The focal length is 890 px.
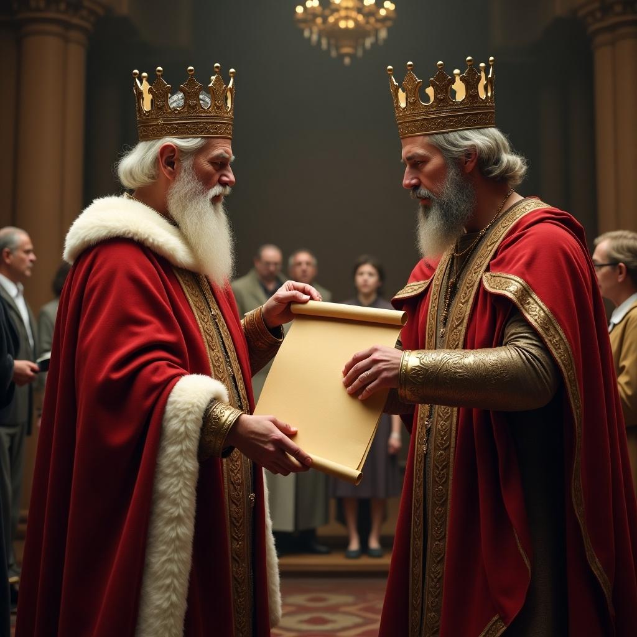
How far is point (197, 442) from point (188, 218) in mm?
765

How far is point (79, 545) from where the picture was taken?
2.36 meters

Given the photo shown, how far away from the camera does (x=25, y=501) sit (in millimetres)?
7066

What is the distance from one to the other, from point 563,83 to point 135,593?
805 cm

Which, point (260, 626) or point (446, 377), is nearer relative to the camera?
point (446, 377)

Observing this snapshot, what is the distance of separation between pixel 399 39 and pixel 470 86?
742 cm

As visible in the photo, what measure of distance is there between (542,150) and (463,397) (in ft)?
24.5

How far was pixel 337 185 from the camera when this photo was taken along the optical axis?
396 inches

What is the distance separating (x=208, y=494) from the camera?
2547mm

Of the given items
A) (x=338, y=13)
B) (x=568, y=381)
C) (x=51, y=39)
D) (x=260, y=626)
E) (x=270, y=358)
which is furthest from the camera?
(x=338, y=13)

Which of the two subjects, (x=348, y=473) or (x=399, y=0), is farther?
(x=399, y=0)

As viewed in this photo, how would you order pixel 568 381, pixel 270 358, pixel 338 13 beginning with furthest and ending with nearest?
pixel 338 13 > pixel 270 358 > pixel 568 381

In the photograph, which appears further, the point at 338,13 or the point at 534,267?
the point at 338,13

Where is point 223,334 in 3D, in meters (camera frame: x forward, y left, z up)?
(2.79, 0.30, -0.05)

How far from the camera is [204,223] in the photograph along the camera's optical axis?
2.79 metres

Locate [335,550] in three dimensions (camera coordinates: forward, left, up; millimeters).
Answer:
(7047, -136, -1845)

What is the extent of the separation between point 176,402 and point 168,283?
438 mm

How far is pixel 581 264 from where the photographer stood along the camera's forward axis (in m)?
2.42

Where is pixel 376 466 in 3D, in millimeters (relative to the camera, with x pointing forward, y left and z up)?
(6641, -435, -1106)

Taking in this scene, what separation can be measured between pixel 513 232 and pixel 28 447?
5445 mm

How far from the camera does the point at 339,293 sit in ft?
32.7

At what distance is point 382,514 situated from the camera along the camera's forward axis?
6848mm

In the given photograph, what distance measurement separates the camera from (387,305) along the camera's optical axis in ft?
22.7
